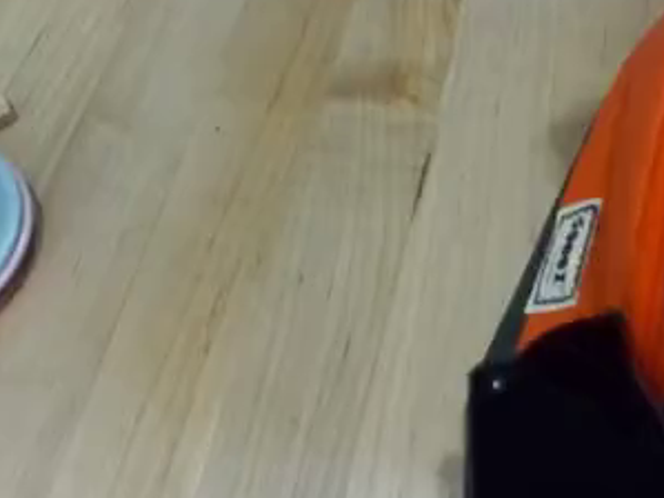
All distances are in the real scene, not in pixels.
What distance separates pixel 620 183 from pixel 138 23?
231mm

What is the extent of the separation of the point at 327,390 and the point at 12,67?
0.634 ft

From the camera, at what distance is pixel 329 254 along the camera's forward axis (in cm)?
29.3

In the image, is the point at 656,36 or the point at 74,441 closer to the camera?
the point at 656,36

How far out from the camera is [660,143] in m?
0.191

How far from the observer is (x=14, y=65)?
1.159 feet

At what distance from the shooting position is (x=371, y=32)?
0.339 metres

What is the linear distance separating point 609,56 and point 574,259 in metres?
0.140

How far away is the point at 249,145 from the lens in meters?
0.319

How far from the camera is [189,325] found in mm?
287

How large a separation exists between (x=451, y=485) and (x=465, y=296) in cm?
6.5

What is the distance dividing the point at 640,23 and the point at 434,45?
8.7 cm

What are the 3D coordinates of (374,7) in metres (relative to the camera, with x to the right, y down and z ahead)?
(0.019, -0.101, 0.345)

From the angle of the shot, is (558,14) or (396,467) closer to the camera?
(396,467)

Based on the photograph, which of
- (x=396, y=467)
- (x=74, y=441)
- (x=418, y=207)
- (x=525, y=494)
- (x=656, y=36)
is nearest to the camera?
(x=525, y=494)

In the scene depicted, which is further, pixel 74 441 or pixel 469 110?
pixel 469 110

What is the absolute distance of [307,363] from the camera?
27.5cm

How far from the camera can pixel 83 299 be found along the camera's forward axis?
298mm

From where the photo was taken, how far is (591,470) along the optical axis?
0.115 metres

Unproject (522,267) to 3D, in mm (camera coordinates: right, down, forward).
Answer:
(68, 7, 280)

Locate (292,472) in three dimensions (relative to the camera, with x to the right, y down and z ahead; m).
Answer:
(-0.012, 0.071, 0.258)

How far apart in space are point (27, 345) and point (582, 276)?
19.0 centimetres

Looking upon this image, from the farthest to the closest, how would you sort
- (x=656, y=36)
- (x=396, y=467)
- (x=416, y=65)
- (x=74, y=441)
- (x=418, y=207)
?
1. (x=416, y=65)
2. (x=418, y=207)
3. (x=74, y=441)
4. (x=396, y=467)
5. (x=656, y=36)
